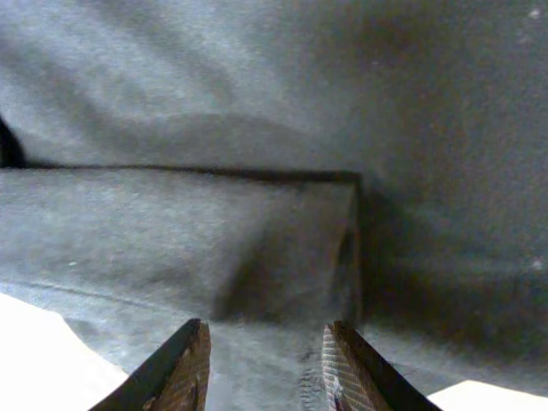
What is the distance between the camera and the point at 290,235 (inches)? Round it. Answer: Somewhere near 5 inches.
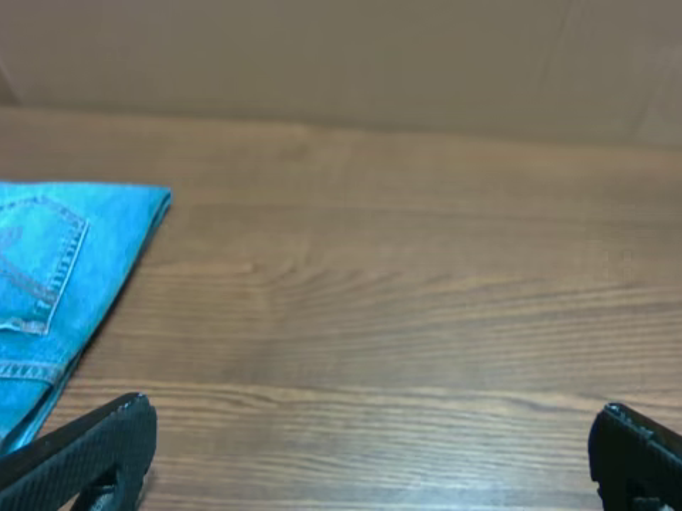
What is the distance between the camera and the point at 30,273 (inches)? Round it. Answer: Somewhere near 15 inches.
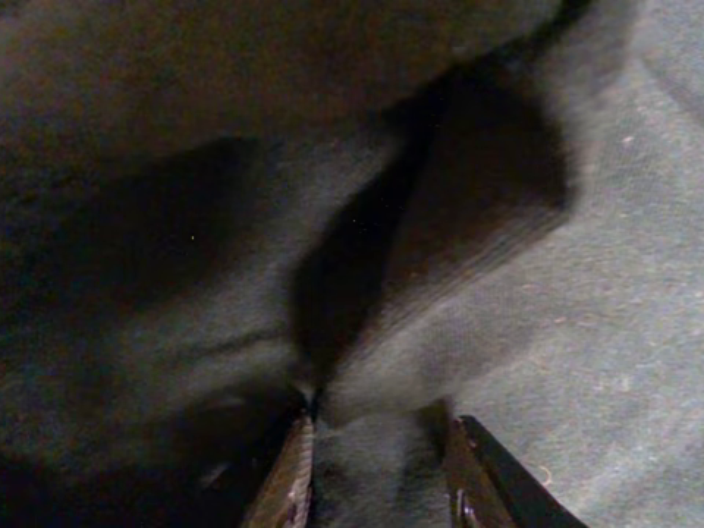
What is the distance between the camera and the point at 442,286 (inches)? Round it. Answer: Somewhere near 4 inches.
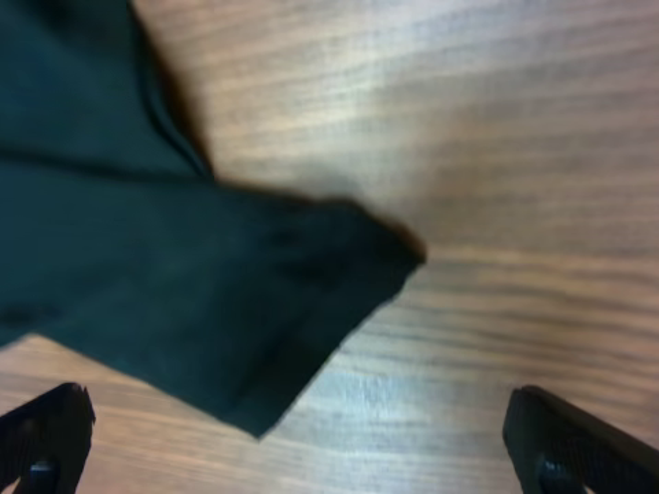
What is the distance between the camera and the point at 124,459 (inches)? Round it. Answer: Somewhere near 8 inches.
